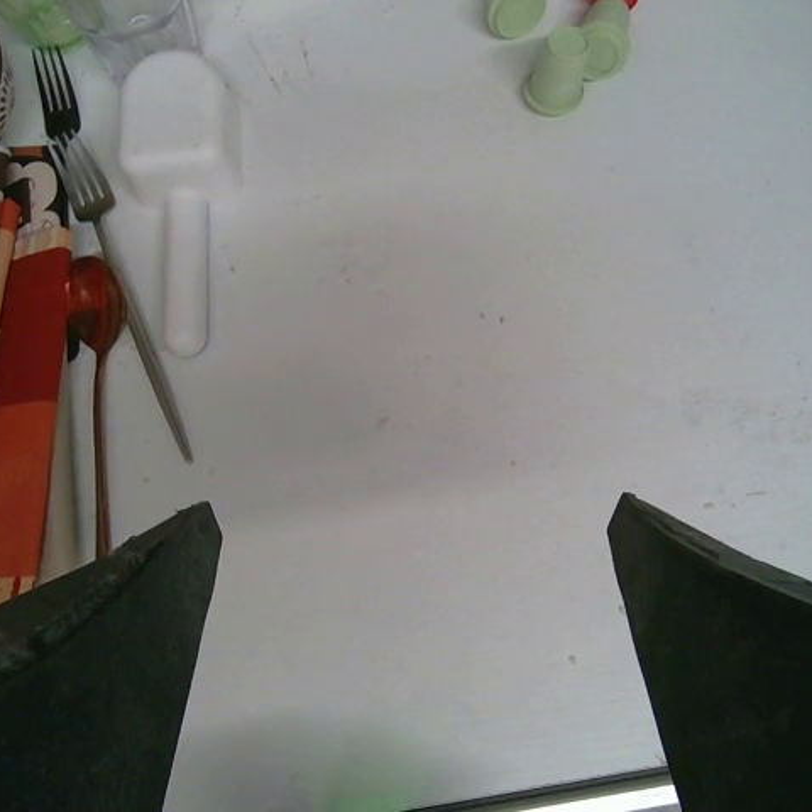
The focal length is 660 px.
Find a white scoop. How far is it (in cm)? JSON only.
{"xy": [181, 110], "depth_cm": 38.0}
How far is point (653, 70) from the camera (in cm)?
41.4
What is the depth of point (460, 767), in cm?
32.4
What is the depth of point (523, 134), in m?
0.408
